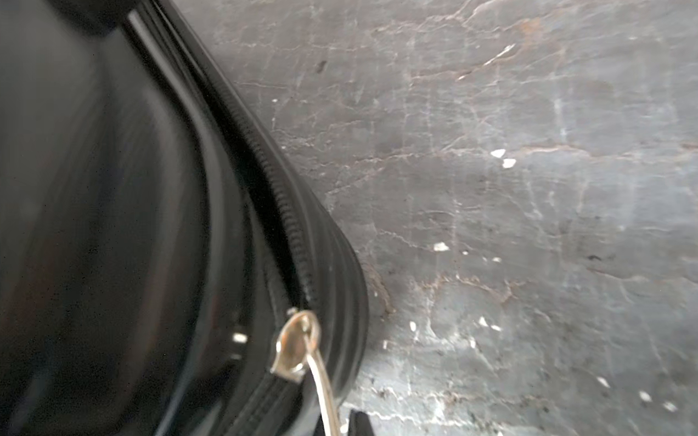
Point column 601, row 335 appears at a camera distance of 14.8 cm.
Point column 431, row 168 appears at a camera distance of 19.5 cm.
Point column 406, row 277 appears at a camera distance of 18.2 cm.
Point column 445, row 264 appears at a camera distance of 17.7 cm.
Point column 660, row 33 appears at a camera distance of 17.7 cm.
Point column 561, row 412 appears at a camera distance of 14.5 cm.
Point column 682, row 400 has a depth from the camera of 13.4 cm.
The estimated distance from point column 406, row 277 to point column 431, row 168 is 5.6 cm.
